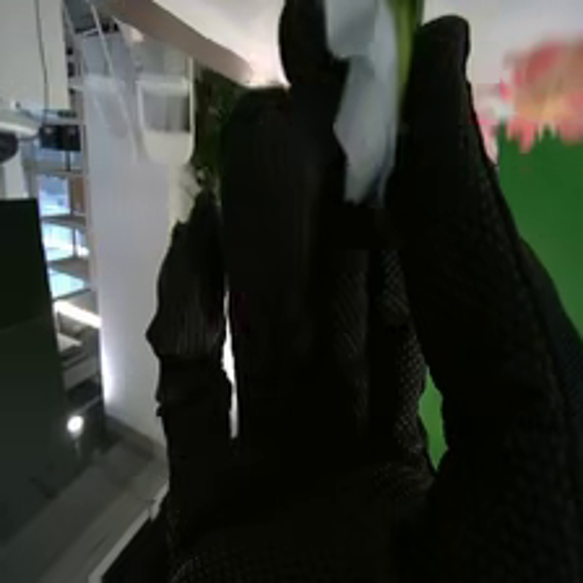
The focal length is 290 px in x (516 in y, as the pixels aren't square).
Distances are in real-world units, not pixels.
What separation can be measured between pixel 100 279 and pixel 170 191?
1.041 metres

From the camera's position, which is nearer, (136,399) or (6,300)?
(6,300)

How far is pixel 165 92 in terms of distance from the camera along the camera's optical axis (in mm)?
2414

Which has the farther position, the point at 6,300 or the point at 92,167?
the point at 92,167

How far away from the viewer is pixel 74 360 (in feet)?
13.036

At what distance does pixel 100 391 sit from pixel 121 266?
1.477 meters

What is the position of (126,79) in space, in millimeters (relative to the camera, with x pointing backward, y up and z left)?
(-2493, 1011, 1436)

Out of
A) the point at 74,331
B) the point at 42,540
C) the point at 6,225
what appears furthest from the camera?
the point at 74,331

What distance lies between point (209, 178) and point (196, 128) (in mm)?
273

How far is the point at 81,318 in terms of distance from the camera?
4070 millimetres

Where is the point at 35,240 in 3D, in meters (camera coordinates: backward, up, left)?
(-0.674, 0.063, 0.599)

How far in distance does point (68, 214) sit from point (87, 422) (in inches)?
62.06

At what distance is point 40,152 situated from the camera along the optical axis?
12.535ft

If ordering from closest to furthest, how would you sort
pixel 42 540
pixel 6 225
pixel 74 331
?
pixel 6 225 → pixel 42 540 → pixel 74 331

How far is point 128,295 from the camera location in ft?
9.423

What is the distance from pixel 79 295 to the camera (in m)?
4.029

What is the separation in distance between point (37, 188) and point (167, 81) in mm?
2880

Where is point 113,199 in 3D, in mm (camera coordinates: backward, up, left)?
(-2778, 484, 1722)

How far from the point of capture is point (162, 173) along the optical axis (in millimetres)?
2580

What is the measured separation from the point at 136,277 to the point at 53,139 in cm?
207.2

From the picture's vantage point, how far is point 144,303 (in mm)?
2825

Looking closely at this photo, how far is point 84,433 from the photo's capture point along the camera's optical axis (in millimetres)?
3335

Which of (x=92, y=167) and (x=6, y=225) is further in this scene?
(x=92, y=167)
